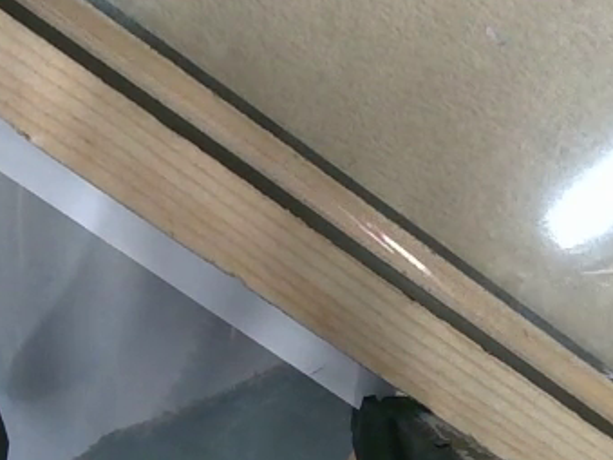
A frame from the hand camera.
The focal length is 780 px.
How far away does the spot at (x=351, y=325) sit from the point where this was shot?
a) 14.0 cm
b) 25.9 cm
a
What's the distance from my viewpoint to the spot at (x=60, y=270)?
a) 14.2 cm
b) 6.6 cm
a
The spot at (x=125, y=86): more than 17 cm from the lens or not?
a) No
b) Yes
a
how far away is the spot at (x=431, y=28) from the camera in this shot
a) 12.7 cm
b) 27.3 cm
a
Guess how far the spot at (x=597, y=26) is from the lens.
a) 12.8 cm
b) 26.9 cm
a
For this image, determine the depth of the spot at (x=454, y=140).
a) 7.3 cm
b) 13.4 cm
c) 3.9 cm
b
